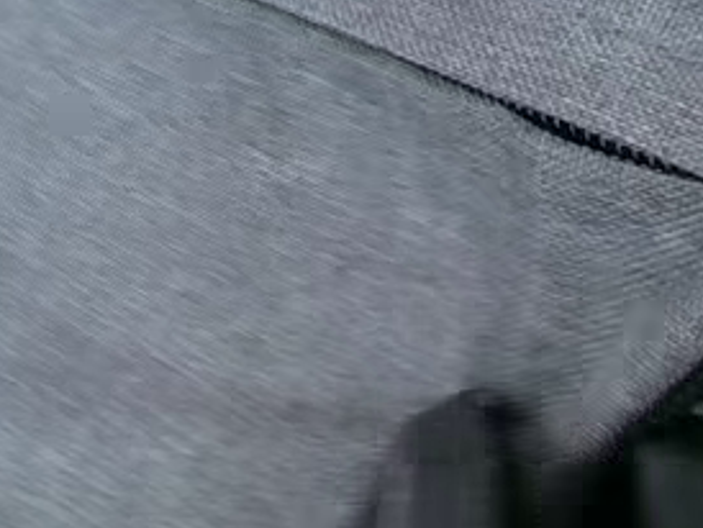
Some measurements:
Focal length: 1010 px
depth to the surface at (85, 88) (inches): 5.2
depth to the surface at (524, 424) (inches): 3.4
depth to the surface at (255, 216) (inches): 4.5
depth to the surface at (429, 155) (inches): 4.1
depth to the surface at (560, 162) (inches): 3.7
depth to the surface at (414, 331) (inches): 3.9
